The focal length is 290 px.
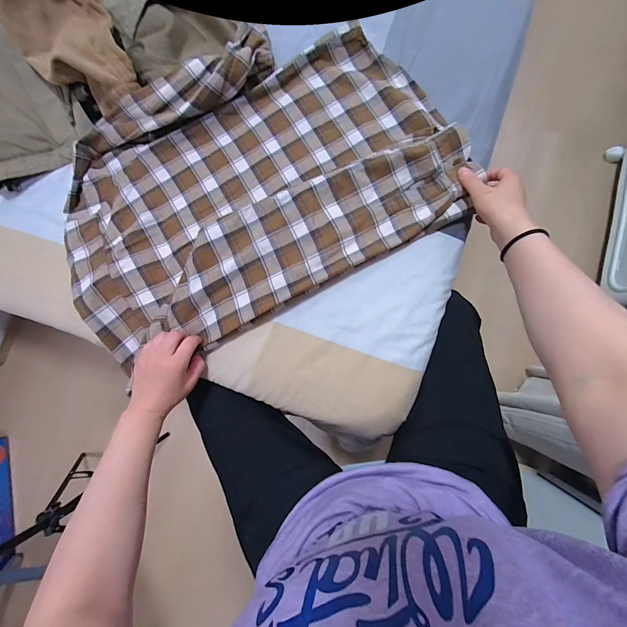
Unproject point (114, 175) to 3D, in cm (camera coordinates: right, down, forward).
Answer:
(-36.5, -25.3, 53.7)

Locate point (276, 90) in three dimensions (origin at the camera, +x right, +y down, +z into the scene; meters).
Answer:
(-0.067, -0.404, 0.530)

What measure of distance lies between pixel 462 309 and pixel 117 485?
1.863ft

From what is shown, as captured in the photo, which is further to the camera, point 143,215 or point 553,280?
point 143,215

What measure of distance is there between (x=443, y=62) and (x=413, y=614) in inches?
29.29

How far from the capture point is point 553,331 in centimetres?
32.4

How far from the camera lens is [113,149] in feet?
1.740

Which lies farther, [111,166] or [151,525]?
[151,525]

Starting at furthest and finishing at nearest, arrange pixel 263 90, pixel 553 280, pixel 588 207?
1. pixel 588 207
2. pixel 263 90
3. pixel 553 280

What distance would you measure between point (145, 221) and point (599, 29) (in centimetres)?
178.6

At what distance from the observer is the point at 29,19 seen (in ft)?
1.653

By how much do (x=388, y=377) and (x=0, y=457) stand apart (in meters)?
1.552

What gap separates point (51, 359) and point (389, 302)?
1.619 m

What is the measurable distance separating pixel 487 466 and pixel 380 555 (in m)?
0.279

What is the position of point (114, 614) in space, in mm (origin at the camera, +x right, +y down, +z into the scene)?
(-192, 291, 283)

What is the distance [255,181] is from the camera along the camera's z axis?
1.700 ft

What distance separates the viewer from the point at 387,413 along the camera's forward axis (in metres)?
0.480

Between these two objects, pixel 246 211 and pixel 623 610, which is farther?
pixel 246 211

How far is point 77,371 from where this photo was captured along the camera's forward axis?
4.721 ft

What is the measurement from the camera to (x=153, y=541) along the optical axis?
1119 millimetres

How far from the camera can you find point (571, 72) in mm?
1113

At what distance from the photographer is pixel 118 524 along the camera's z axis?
12.95 inches

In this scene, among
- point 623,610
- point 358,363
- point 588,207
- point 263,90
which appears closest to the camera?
point 623,610
